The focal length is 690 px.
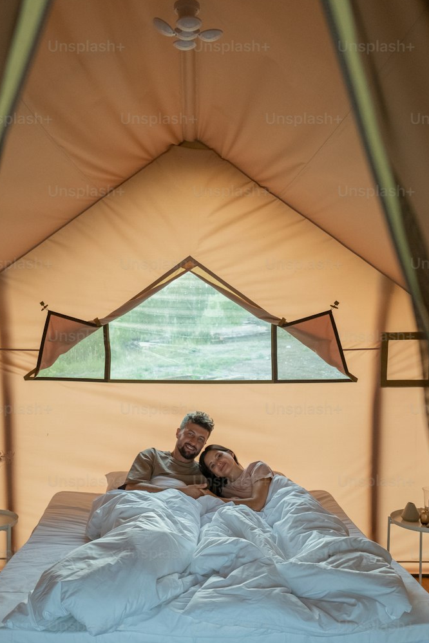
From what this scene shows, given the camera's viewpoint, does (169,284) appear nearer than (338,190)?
No

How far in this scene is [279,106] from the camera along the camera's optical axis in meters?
2.67

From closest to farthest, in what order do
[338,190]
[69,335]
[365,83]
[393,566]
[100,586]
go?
[365,83] < [100,586] < [393,566] < [338,190] < [69,335]

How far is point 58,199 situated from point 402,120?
299 centimetres

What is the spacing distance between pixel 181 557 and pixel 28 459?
6.55 feet

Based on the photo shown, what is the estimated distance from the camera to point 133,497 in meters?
2.91

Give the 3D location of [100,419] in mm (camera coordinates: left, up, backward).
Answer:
(684, -593, -4124)

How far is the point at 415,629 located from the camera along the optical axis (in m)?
2.15

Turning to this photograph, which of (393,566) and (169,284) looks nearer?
(393,566)

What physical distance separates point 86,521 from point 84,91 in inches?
77.4

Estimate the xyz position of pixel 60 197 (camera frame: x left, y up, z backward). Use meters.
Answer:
(0.78, 0.63, -3.52)

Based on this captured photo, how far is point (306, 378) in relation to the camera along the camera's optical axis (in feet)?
13.7

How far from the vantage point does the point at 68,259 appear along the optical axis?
13.5 feet

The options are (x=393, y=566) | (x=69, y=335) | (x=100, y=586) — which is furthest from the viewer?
(x=69, y=335)

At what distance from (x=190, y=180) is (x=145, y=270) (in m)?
0.59

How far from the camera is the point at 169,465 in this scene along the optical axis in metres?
3.73

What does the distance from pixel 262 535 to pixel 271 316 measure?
164 centimetres

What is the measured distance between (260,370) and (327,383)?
407mm

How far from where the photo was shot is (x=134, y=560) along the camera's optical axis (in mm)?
2209

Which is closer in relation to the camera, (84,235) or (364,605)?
(364,605)

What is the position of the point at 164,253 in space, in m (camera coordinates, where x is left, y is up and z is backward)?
(0.30, 0.40, -4.16)

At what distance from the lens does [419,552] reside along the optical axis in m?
4.03

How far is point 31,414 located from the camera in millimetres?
4073
